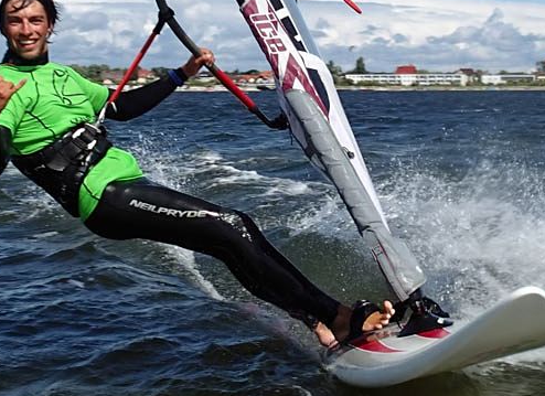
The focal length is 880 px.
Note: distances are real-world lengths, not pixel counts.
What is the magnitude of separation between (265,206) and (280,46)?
254 inches

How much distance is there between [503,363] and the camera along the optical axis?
5282 mm

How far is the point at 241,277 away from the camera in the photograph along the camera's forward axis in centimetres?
531

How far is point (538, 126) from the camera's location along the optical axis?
29.4m

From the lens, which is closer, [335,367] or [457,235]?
[335,367]

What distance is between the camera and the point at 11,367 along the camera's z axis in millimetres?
5823

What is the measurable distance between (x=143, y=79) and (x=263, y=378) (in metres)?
2.40

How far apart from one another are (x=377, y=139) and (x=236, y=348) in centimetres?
1832

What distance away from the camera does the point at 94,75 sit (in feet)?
18.7

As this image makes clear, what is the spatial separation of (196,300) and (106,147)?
275 cm

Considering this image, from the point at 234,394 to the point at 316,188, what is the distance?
8.26 m

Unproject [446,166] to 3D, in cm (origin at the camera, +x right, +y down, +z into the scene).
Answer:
(315, -57, 1586)

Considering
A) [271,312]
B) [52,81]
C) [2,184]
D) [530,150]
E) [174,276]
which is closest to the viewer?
[52,81]

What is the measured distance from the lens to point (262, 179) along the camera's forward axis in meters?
14.3

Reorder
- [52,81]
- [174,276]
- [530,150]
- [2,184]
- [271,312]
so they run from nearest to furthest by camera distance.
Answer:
1. [52,81]
2. [271,312]
3. [174,276]
4. [2,184]
5. [530,150]

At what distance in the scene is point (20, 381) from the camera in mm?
5568

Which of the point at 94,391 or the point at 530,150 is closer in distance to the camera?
the point at 94,391

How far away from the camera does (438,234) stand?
9.53 metres

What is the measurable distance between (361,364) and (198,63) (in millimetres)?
2043

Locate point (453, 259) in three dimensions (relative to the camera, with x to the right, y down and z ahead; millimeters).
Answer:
(1722, 586, 8355)

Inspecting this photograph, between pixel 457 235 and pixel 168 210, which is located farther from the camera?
pixel 457 235

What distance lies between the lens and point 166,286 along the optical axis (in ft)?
26.6

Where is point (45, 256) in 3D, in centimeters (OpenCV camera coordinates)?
(-235, 59, 951)
